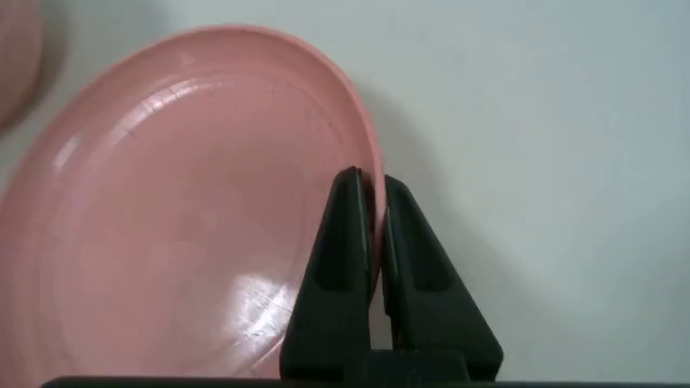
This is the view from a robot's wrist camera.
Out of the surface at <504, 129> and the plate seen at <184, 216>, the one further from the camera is the surface at <504, 129>.
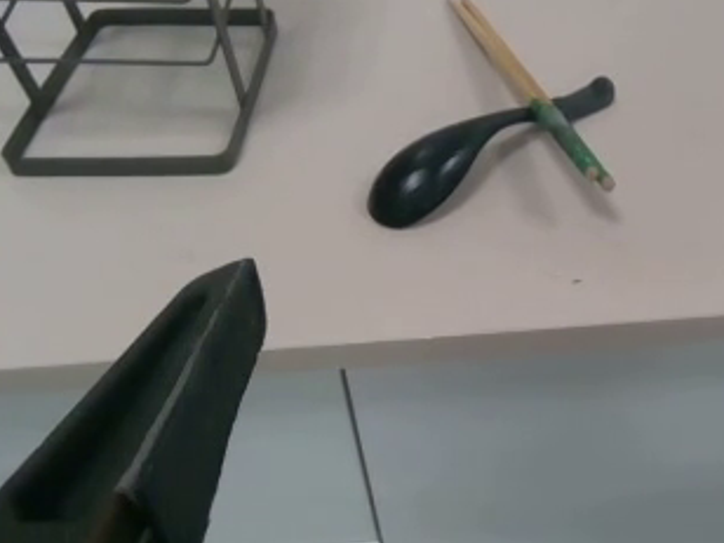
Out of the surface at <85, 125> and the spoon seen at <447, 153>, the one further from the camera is the surface at <85, 125>.
